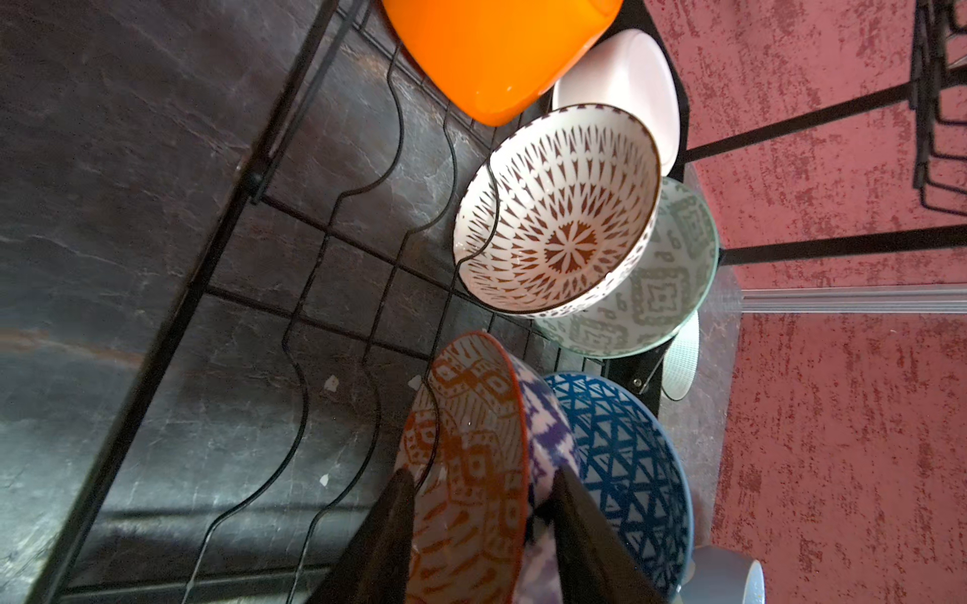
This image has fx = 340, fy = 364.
In the left-right direction, the glossy orange-patterned bowl at 495,51 is displaced from the claw by 0.4 inches right.
The remaining forward travel before the fingers are even with the glossy orange-patterned bowl at 495,51 is 5.1 inches.
The vertical component of the glossy orange-patterned bowl at 495,51's offset from the gripper axis, in the wrist image, is 4.4 inches up.
